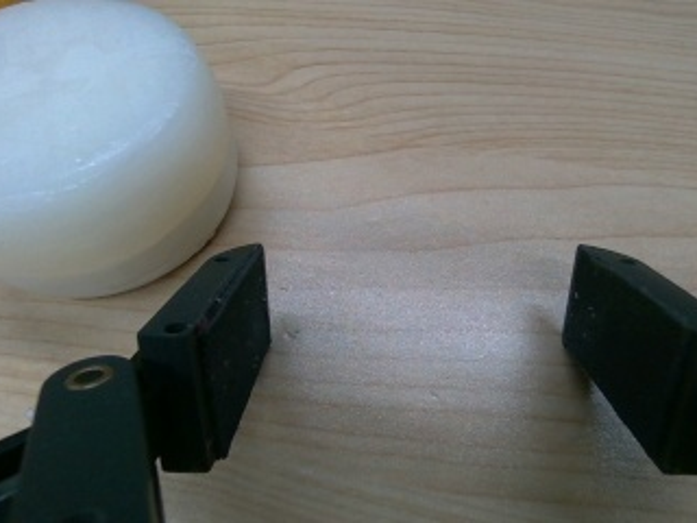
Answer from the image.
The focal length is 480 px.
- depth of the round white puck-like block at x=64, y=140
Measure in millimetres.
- about 90 millimetres
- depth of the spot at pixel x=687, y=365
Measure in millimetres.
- about 61 millimetres
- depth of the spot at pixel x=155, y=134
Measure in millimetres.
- about 91 millimetres
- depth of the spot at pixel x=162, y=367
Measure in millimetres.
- about 65 millimetres
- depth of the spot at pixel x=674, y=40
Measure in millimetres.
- about 146 millimetres
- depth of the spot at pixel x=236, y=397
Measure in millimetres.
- about 77 millimetres
